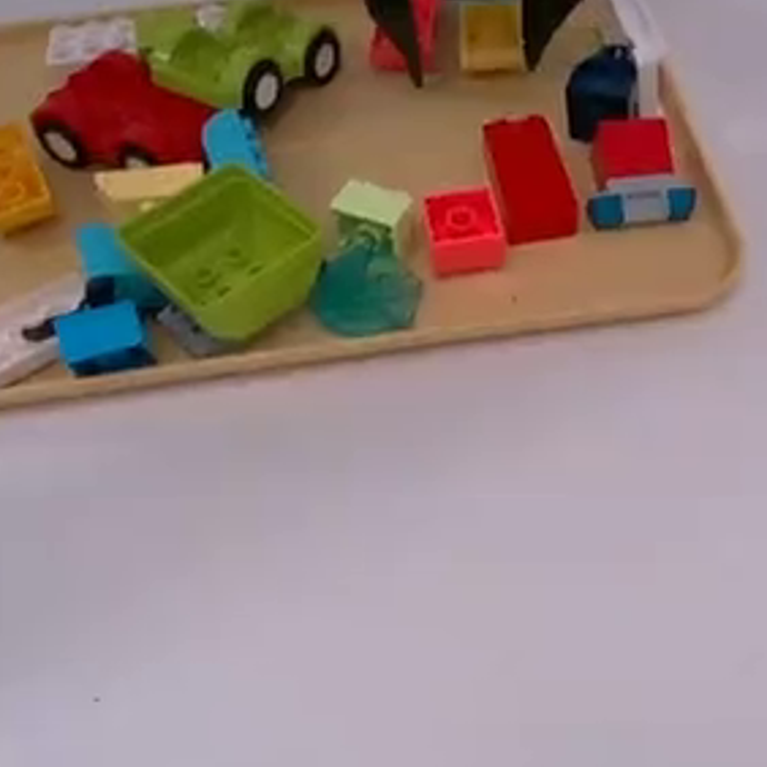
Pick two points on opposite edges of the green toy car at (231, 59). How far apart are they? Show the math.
Real span ≈ 9.7 cm
Endpoints: (148, 59), (341, 59)
Span in pixels = 341 - 148 = 193 px
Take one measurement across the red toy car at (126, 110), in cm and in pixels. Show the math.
Real span ≈ 8.4 cm
Endpoints: (36, 110), (213, 110)
Span in pixels = 213 - 36 = 177 px
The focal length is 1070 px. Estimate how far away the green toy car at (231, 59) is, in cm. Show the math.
Distance = focal length · real span / span in pixels = 1070 · 9.7 / 193 = 53.8 cm
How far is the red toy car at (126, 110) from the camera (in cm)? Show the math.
Distance = focal length · real span / span in pixels = 1070 · 8.4 / 177 = 50.8 cm
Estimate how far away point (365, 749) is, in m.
0.355
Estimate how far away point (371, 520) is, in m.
0.407
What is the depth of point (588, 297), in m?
0.472
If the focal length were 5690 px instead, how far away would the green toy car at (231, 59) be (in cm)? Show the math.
Distance = focal length · real span / span in pixels = 5690 · 9.7 / 193 = 286.0 cm
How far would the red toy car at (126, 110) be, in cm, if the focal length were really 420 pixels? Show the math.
Distance = focal length · real span / span in pixels = 420 · 8.4 / 177 = 19.9 cm
